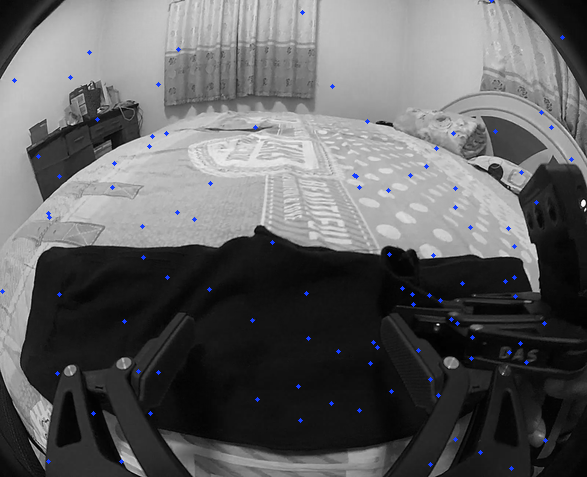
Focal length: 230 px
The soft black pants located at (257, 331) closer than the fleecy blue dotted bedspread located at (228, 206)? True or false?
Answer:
True
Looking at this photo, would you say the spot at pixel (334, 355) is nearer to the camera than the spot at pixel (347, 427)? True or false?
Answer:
False
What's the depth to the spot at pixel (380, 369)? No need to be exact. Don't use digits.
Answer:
Five inches
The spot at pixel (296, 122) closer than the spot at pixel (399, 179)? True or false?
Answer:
False
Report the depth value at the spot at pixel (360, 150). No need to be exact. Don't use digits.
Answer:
Twenty inches
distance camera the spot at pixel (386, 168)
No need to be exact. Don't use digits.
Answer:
Seventeen inches
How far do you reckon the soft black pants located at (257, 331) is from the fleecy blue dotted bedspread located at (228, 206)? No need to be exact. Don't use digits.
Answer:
Seven inches
